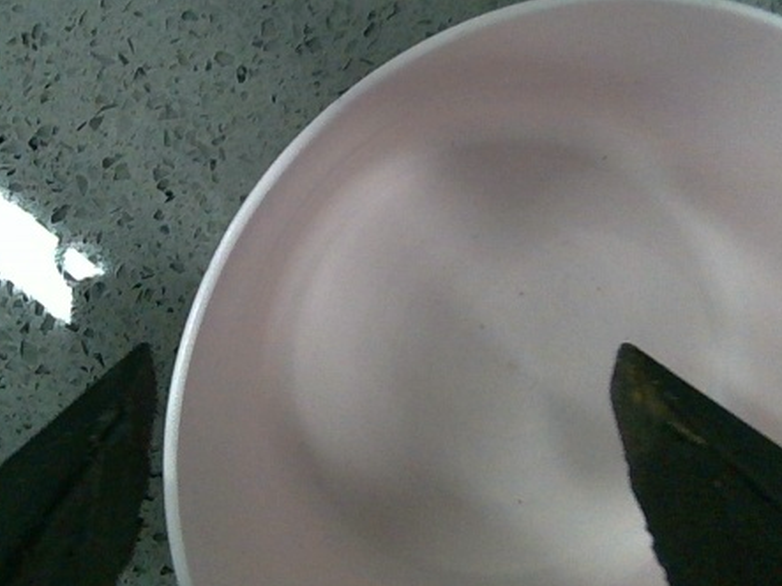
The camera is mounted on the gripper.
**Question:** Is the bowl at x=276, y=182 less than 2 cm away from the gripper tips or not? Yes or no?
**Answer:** No

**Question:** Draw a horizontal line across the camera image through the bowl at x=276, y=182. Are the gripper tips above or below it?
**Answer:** Below

